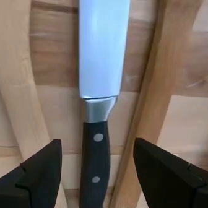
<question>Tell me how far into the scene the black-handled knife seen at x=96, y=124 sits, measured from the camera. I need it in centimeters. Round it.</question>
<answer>Approx. 13 cm</answer>
